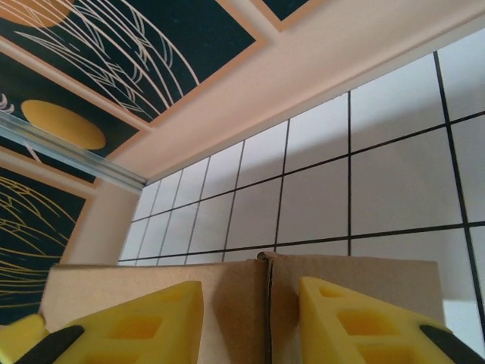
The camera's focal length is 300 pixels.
the box located at <379, 274> horizontal side vs hand	right
the box located at <379, 274> camera range	5.2 inches
